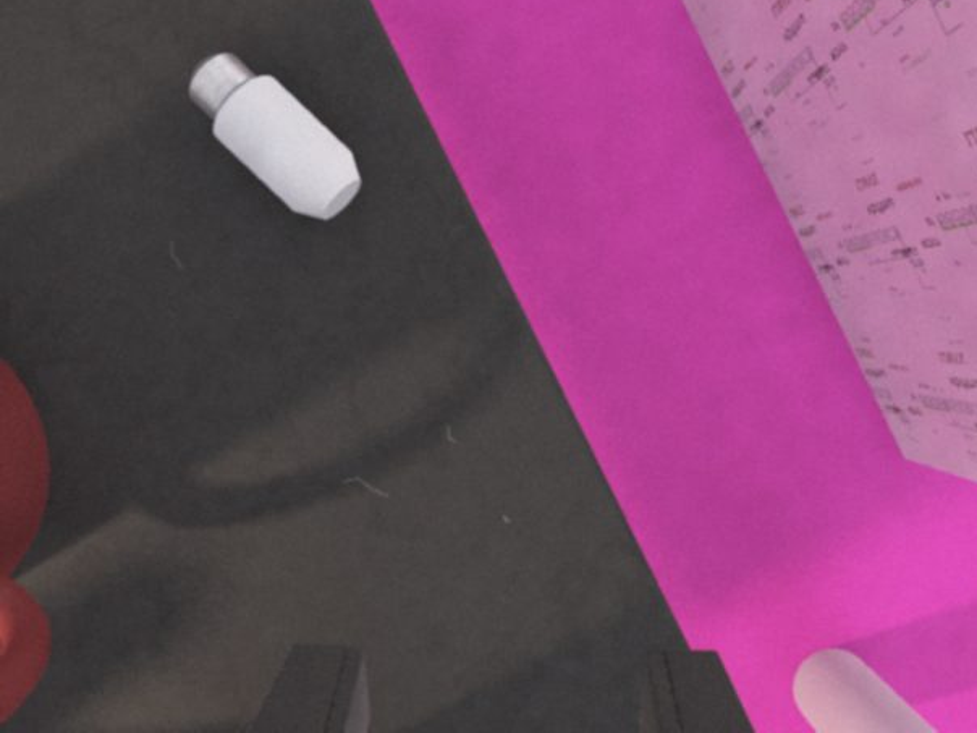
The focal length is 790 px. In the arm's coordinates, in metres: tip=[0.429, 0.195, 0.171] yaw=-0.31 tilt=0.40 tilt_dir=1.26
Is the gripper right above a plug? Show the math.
Plug: pixel (275, 136)
Where the gripper would land: (509, 491)
Gap right in the picture ≈ -0.061 m
Gap up in the picture ≈ 0.094 m
Picture right, in the arm's axes = (cos(yaw), sin(yaw)) = (cos(-0.31), sin(-0.31)) = (0.952, -0.305)
Picture up, in the arm's axes = (-sin(yaw), cos(yaw)) = (0.305, 0.952)
Move = gap right × picture right + gap up × picture up = -0.061 × (0.952, -0.305) + 0.094 × (0.305, 0.952) = (-0.029, 0.108) m
Goal = tip + move = (0.429, 0.195) + (-0.029, 0.108) = (0.400, 0.303) m
Distance to move = √((-0.029)² + 0.108²) = 0.112 m
Lined up (within 0.02 m)? 0.112 ≥ 0.02, so no
